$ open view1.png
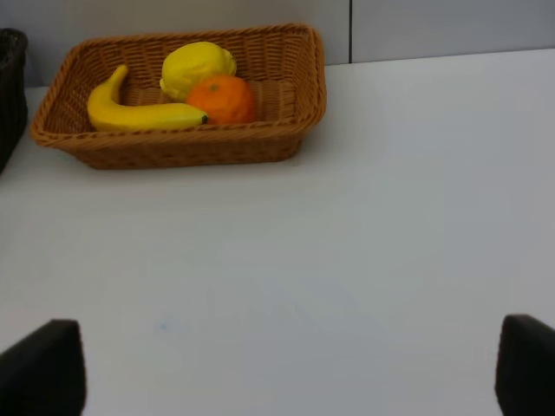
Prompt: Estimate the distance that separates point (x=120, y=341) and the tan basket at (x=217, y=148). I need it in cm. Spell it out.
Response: Twenty-one centimetres

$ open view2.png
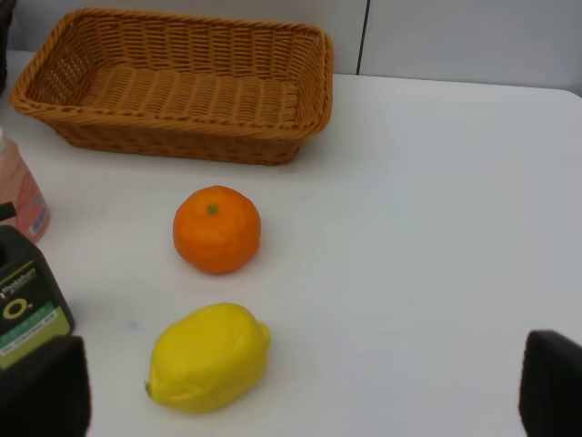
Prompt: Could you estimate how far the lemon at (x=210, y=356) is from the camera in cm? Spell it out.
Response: Thirty-six centimetres

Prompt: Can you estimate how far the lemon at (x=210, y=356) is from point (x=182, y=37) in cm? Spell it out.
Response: Forty-one centimetres

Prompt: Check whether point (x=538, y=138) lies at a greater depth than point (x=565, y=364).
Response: Yes

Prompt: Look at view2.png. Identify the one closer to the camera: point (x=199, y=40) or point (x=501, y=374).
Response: Point (x=501, y=374)

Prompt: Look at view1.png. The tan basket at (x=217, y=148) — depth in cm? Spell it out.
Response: Fifty-three centimetres

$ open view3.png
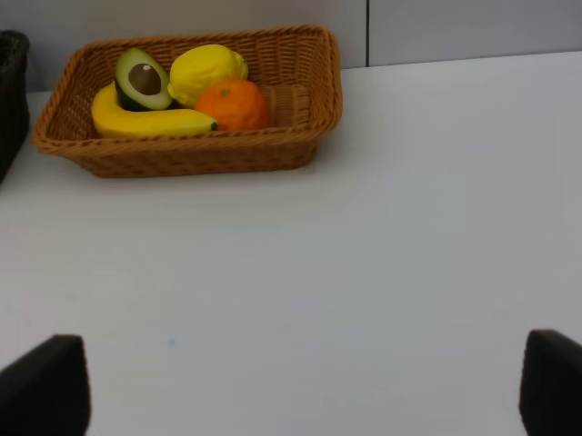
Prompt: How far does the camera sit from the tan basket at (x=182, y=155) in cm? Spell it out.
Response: Fifty-three centimetres

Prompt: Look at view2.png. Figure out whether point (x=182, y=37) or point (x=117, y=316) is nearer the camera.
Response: Point (x=117, y=316)

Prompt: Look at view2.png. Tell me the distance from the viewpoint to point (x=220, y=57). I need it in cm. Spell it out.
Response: Sixty-three centimetres

